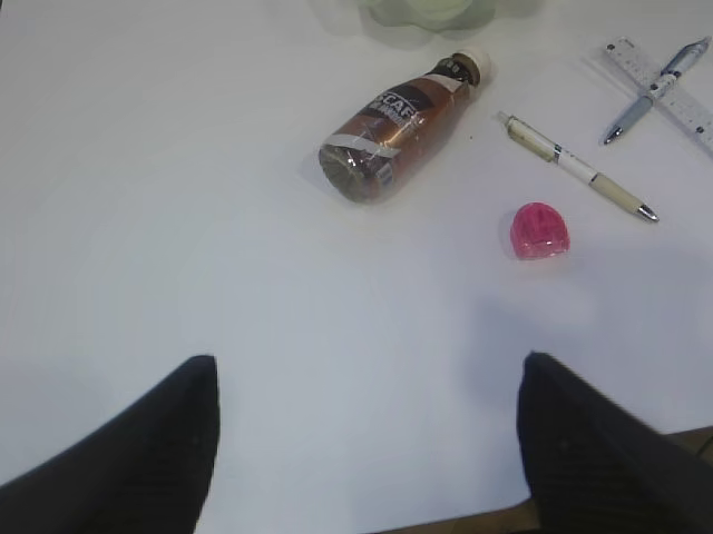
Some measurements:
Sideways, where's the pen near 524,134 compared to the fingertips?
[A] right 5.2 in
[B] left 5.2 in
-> [A] right 5.2 in
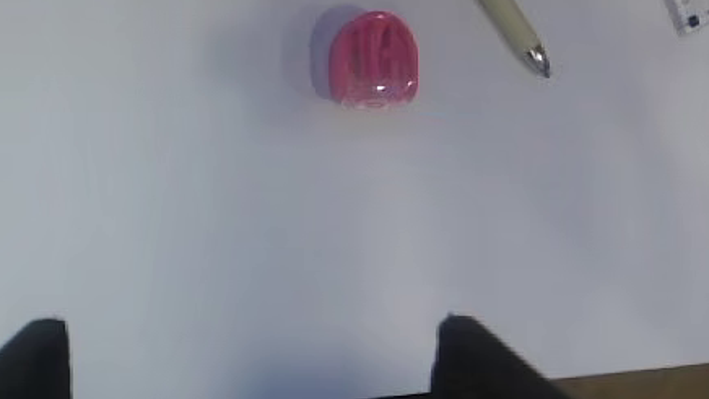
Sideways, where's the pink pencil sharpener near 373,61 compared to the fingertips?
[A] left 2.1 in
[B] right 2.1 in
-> [B] right 2.1 in
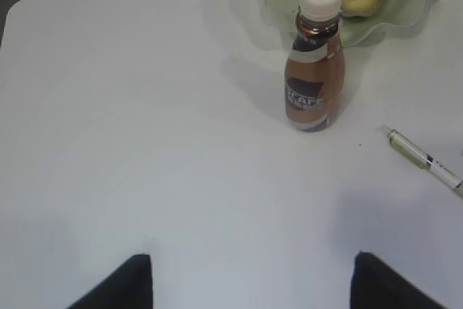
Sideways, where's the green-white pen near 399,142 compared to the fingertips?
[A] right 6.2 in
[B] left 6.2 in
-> [A] right 6.2 in
